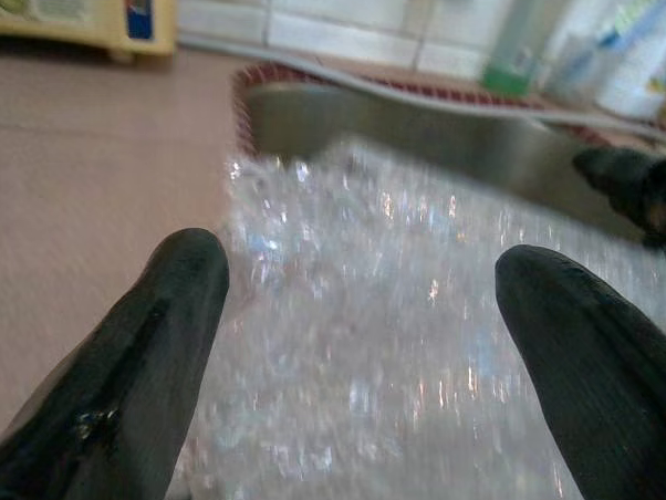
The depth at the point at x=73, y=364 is 2.4 inches.
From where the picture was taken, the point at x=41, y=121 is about 10.4 inches away.
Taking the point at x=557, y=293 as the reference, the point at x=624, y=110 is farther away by 20.0 inches.
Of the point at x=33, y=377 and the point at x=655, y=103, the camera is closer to the point at x=33, y=377.
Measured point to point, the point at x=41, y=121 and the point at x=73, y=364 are 10.3 inches apart.
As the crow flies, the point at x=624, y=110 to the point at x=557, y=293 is 25.5 inches.
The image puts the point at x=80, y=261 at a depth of 7.3 inches.
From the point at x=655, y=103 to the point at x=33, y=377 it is 28.6 inches.
